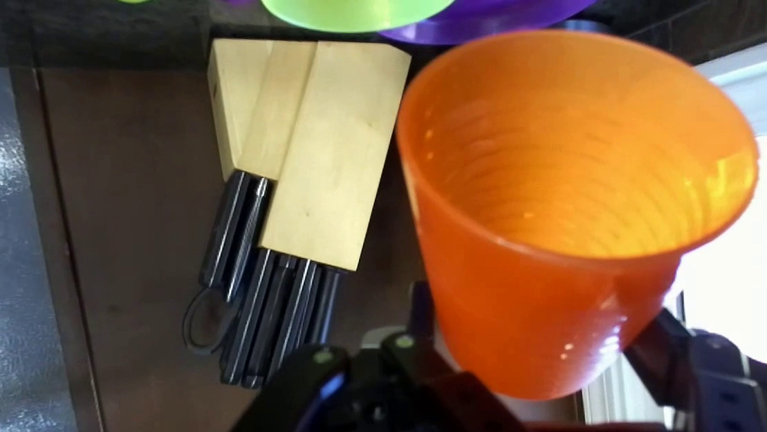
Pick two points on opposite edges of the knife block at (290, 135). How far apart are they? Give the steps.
Physical span ≈ 19.2 cm
Endpoints: (262, 246), (314, 42)
Apparent span = √((314 - 262)² + (246 - 42)²) = 211 px
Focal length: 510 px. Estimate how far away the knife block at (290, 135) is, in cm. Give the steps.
Distance from the camera = focal length × physical span / apparent span = 510 × 19.2 / 211 = 46.4 cm
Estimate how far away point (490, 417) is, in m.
0.09
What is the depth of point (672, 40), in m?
0.53
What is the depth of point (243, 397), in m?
0.54
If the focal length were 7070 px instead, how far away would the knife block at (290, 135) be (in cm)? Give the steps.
Distance from the camera = focal length × physical span / apparent span = 7070 × 19.2 / 211 = 643.3 cm
